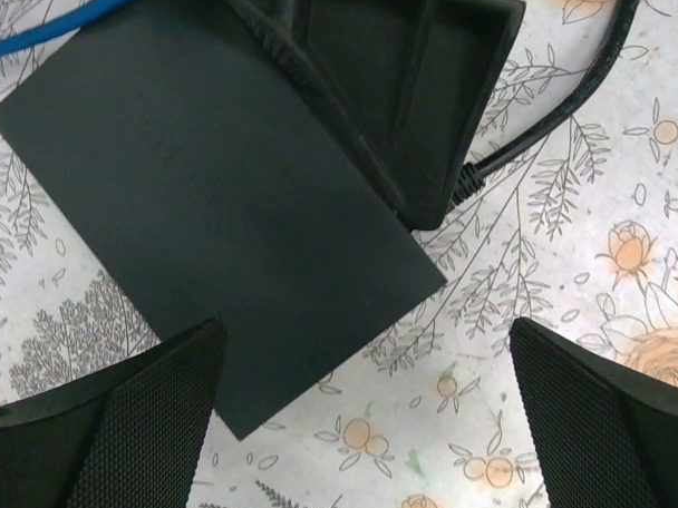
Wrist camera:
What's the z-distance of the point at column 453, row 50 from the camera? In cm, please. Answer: 13.5
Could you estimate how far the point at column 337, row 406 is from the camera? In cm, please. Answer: 20.2
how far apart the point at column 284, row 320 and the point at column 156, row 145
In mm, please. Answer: 81
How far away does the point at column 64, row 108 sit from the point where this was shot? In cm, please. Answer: 18.9
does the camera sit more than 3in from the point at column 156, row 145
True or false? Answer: true
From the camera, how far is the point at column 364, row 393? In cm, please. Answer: 20.0
